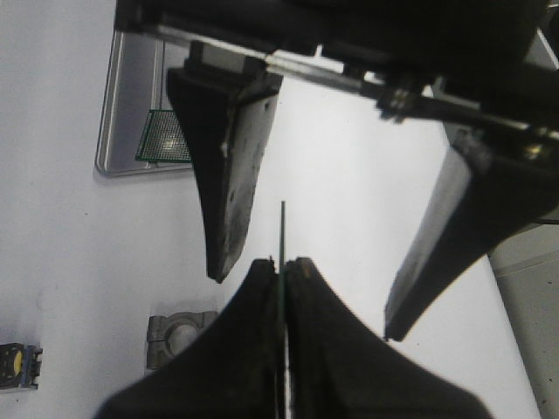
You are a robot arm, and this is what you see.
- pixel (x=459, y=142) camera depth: 135 millimetres
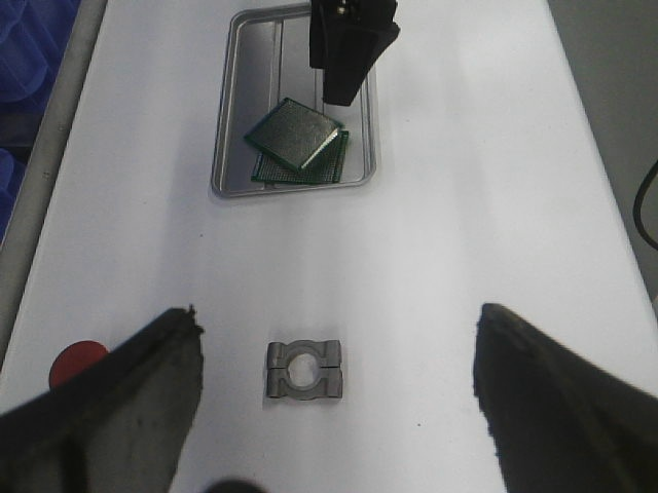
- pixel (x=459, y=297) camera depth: 372 millimetres
